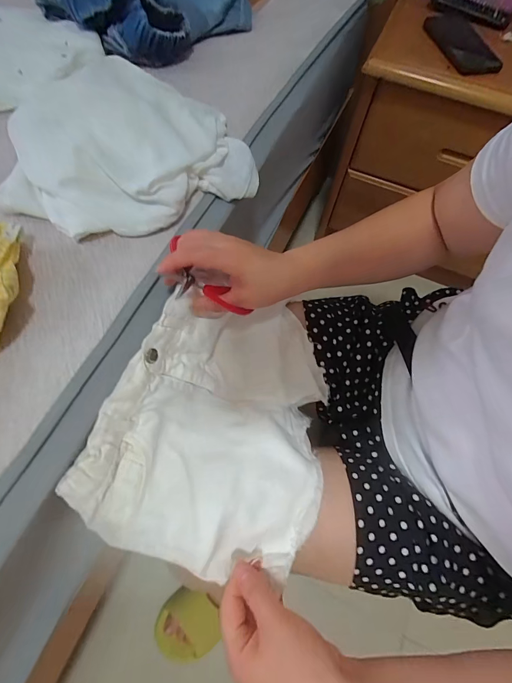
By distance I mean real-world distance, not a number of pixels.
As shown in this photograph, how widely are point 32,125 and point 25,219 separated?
106mm

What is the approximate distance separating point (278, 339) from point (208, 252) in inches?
6.36

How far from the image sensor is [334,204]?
855 millimetres

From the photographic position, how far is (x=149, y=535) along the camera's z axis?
11.80 inches

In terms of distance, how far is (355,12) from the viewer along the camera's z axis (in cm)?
58.7

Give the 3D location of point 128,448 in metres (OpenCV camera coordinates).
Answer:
(-0.125, 0.102, 0.330)

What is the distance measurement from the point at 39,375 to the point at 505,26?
3.191ft

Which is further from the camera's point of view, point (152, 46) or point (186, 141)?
point (152, 46)

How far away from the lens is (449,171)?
68.7 cm

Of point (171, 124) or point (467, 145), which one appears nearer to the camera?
point (171, 124)

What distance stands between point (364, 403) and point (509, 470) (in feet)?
0.603

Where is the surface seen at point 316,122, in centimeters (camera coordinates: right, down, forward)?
(12.5, -45.4, 64.4)

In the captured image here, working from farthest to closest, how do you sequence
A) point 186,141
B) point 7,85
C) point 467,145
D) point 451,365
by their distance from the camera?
point 467,145, point 7,85, point 186,141, point 451,365

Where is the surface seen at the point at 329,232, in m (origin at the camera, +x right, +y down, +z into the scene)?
(0.213, -0.324, 0.935)

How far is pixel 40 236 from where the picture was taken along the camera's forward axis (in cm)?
34.5

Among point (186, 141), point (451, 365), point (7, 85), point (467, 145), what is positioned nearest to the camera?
point (451, 365)

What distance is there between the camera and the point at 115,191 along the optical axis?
32.9cm

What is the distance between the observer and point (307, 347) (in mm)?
422

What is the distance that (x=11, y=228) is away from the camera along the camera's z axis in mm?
309

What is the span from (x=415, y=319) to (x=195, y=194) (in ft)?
1.074

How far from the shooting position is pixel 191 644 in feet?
2.030

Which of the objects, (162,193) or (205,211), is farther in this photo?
(205,211)

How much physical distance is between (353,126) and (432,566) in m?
0.725
